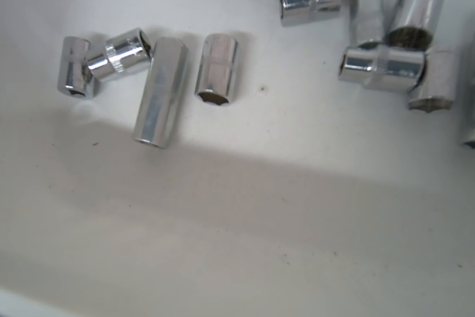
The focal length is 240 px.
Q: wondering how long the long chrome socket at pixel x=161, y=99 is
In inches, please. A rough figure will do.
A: 2
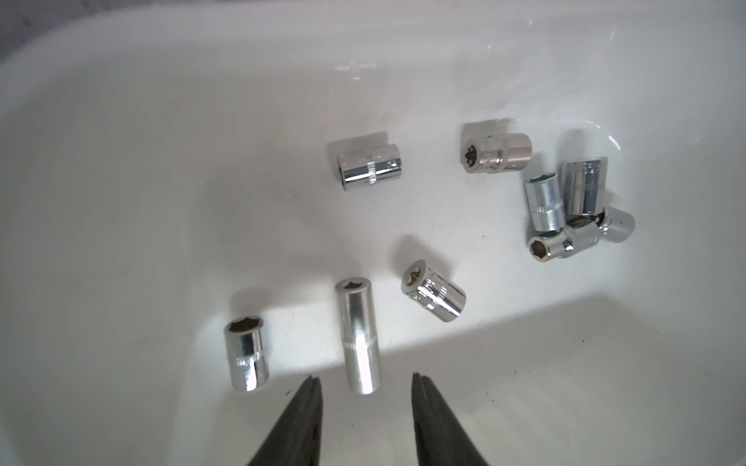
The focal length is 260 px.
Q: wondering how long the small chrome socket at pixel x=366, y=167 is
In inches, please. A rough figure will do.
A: 1
